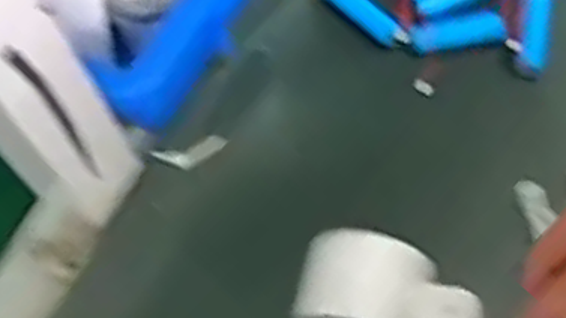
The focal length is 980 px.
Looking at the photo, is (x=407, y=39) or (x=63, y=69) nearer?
(x=63, y=69)

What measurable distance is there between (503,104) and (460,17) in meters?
0.05

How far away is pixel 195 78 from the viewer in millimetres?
527

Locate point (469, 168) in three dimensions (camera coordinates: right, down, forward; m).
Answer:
(0.101, 0.005, 0.528)

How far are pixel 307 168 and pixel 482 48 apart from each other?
11.7cm

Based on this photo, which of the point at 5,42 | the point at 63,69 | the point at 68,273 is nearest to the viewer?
the point at 5,42

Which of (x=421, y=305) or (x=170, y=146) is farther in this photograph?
(x=170, y=146)

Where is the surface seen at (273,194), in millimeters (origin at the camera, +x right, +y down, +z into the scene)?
(-5, 19, 529)

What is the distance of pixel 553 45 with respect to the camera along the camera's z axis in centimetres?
52.3

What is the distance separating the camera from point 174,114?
0.53m

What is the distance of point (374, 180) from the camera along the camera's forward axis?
53.2cm

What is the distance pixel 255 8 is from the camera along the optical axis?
22.02 inches

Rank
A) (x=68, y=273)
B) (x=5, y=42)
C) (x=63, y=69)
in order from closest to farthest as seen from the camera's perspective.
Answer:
(x=5, y=42)
(x=63, y=69)
(x=68, y=273)

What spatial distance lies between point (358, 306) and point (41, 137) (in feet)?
0.51

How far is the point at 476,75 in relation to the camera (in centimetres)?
53.2

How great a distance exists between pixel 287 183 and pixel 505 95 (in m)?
0.13

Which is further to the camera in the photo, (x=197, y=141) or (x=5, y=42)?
(x=197, y=141)

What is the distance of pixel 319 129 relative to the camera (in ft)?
1.75

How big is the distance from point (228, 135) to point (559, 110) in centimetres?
18.0

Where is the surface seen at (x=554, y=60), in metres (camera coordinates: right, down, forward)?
(0.147, -0.053, 0.523)

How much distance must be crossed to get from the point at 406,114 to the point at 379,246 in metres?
0.12

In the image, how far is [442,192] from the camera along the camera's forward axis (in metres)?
0.53

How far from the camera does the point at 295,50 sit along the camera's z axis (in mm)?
545
